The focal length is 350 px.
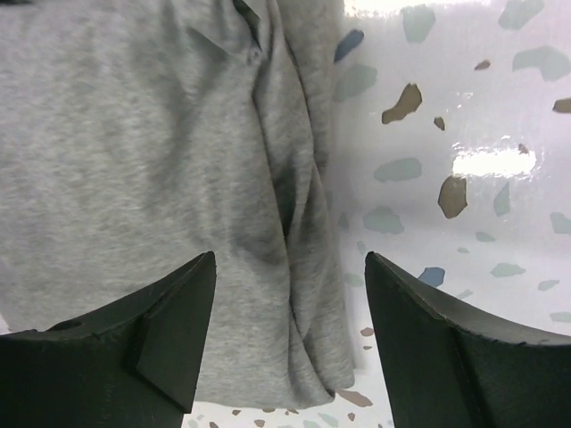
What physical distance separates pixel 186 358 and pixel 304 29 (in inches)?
4.70

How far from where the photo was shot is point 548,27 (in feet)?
0.404

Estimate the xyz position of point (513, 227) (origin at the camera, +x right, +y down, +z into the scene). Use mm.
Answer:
(99, 4, 157)

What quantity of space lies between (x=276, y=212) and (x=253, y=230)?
13mm

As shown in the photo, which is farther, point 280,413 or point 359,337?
point 280,413

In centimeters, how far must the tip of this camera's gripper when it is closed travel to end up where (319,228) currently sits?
2.3

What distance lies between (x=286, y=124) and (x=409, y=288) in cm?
7.1

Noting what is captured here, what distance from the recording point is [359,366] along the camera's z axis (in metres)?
0.220

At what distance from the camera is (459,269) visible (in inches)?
6.80

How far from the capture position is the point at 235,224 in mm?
155

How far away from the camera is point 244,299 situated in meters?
0.172

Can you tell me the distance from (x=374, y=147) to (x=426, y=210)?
0.039 m

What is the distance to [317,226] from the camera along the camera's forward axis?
6.30 inches

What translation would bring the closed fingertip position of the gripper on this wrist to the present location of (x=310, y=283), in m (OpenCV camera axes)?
(0.011, 0.014, 0.026)

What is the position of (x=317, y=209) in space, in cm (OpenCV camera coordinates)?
(1.1, -0.4, 15.6)

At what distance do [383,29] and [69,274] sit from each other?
0.221 m

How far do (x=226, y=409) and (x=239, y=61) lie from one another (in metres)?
0.265

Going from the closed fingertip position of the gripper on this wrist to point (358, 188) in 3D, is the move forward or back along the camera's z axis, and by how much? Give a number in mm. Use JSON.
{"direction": "forward", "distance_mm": 20}

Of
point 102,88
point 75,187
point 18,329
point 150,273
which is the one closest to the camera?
point 102,88

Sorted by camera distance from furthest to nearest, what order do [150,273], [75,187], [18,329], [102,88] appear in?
[18,329]
[150,273]
[75,187]
[102,88]

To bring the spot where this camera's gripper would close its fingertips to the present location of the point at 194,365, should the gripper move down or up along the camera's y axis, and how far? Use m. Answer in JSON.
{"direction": "down", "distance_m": 0.031}

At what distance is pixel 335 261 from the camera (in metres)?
0.181

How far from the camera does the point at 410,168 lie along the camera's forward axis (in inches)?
6.23

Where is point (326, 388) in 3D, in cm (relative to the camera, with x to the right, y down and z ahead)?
(2.1, 10.4, 21.4)

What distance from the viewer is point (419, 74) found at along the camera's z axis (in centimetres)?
14.1

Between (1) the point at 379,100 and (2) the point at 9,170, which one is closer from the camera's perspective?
(1) the point at 379,100

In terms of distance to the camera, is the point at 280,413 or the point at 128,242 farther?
the point at 280,413
